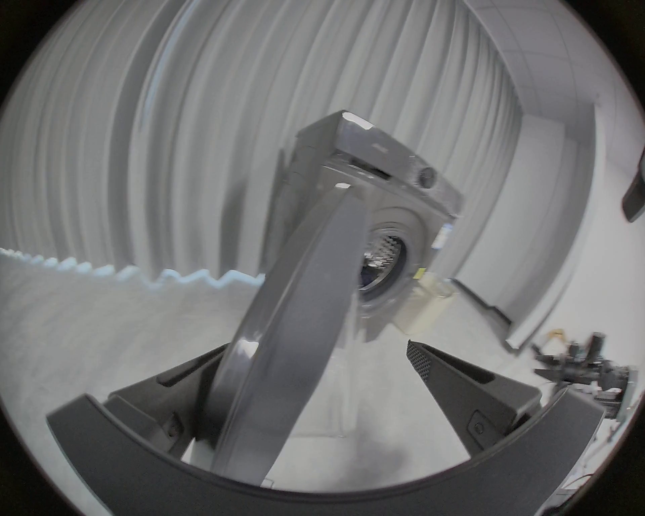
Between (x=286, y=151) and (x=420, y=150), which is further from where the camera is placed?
(x=420, y=150)

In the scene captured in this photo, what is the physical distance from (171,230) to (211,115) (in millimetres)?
576

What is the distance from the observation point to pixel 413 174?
15.51 inches

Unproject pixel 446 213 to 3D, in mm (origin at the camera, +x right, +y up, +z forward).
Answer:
(440, 157, 528)

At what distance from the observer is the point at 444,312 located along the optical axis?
56.21 inches

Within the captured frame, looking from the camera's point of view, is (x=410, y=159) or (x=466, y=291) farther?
(x=466, y=291)

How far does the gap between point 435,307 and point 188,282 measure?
1.464 meters

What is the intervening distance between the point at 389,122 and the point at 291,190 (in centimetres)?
77.2

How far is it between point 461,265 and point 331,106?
8.967ft

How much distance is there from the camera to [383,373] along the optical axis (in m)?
0.727

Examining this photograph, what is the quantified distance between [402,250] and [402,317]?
2.103 feet

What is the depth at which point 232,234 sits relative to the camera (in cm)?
84.2

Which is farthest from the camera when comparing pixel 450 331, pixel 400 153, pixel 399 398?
pixel 450 331

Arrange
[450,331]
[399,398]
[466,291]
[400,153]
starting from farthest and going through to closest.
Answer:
[466,291]
[450,331]
[399,398]
[400,153]

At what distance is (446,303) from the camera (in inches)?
39.26

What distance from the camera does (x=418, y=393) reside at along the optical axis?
0.651 m

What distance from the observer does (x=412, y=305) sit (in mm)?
972

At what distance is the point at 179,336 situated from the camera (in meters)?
0.552

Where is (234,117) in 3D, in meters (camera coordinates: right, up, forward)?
(-0.356, 0.567, 0.540)

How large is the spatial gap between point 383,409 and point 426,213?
0.784m

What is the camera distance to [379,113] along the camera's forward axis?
2.389 feet

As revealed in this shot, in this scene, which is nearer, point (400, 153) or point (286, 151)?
point (400, 153)

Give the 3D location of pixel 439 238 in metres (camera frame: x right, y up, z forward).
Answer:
(0.448, 0.073, 0.590)
